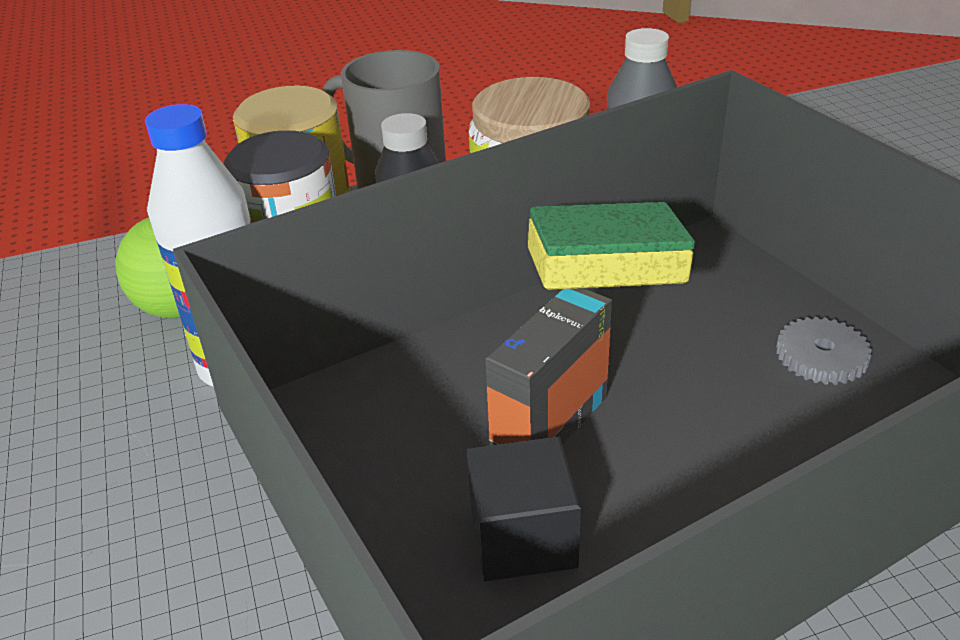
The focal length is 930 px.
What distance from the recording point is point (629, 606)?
0.345 metres

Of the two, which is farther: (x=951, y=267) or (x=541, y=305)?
(x=541, y=305)

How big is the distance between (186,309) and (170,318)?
0.104 m

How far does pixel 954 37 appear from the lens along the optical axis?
101.21 inches

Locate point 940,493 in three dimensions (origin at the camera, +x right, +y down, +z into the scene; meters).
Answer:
(0.223, 0.084, 0.452)

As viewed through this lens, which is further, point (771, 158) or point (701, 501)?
point (771, 158)

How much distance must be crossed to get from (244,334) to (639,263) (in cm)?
23.6

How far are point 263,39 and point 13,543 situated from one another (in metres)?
2.496

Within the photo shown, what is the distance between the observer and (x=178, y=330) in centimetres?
64.6

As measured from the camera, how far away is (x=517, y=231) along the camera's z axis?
627 mm

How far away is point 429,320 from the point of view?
629 millimetres

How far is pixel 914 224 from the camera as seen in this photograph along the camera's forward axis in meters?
0.561

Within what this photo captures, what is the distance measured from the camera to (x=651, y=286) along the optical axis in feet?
2.157

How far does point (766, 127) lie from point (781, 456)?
240mm

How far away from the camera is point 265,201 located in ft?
1.874

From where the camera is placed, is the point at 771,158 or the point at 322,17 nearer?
the point at 771,158

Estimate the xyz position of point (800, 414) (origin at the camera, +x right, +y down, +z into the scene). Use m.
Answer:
(0.190, 0.056, 0.552)
